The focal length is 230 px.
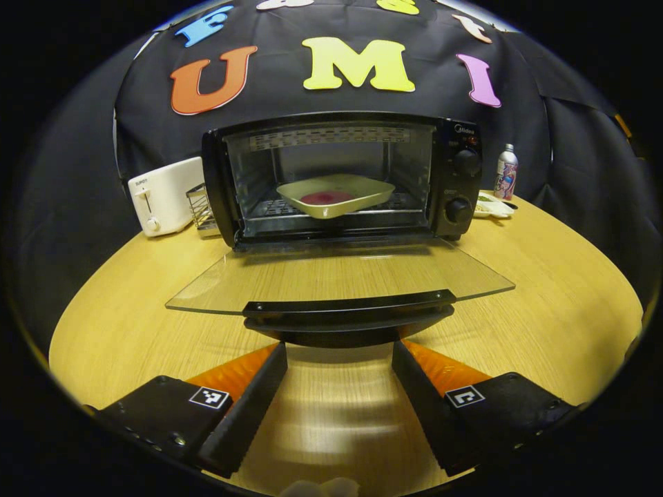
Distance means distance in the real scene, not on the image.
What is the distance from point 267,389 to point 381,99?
70.6cm

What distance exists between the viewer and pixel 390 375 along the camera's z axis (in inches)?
5.15

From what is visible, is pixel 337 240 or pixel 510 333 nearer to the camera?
pixel 510 333

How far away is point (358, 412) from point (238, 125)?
12.14 inches

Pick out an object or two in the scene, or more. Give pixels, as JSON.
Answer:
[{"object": "black electric oven", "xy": [344, 179]}, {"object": "tabletop", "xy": [130, 304]}]

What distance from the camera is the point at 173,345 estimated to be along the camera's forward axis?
154mm

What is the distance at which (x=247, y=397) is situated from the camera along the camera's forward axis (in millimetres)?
72

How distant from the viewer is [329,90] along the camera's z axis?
463 mm

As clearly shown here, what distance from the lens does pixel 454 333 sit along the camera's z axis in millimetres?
155

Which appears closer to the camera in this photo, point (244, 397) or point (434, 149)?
point (244, 397)

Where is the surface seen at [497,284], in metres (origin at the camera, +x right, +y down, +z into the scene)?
(0.189, 0.045, 0.198)

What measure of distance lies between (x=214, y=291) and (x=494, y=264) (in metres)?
0.347

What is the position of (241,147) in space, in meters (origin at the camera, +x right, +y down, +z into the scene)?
(-0.112, -0.141, 0.229)

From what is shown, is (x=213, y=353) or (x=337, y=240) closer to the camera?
(x=213, y=353)

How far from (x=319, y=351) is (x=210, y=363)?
95mm

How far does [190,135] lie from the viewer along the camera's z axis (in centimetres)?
48.3

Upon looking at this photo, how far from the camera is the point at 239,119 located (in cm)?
48.4

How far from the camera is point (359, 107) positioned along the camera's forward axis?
1.609 feet
